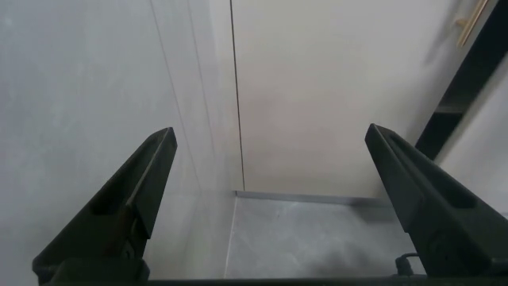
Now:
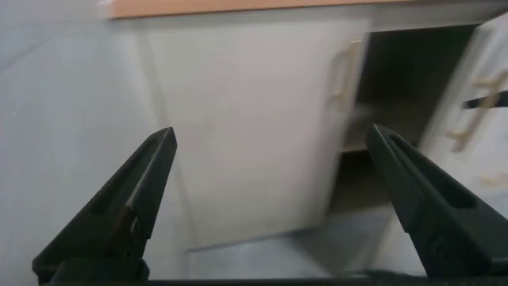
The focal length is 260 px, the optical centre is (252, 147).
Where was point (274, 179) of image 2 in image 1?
[345, 129]
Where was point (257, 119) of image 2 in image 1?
[343, 44]
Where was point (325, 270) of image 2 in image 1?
[381, 250]
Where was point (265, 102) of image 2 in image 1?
[358, 20]
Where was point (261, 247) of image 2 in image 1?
[311, 210]
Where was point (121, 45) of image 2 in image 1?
out of view
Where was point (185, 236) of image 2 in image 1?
[235, 177]
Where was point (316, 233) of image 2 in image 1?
[376, 209]
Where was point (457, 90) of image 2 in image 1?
out of view
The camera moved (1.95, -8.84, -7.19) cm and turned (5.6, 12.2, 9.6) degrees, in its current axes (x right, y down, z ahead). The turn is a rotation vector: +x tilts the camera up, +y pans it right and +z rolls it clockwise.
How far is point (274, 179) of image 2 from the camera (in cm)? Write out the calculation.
Same point in image 1: (345, 129)
Lens distortion: small
Without the rotation = (345, 129) rotated by (-5.6, -12.2, -9.6) degrees = (284, 145)
Shift in y = 145 − 179 = -34 px
Pixels from centre = 145 − 147 = -2 px
Depth = (focal length × move down − pixels from centre × move ahead) / shift = (260 × (-8.84) − (-2) × (-7.19)) / (-34) = (-2298.4 − 14.38) / (-34) = -2312.78 / (-34) = 68.0 cm
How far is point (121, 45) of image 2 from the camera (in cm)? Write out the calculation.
Same point in image 1: out of view, so can't triangulate
Depth by eye ≈ 35.6 cm
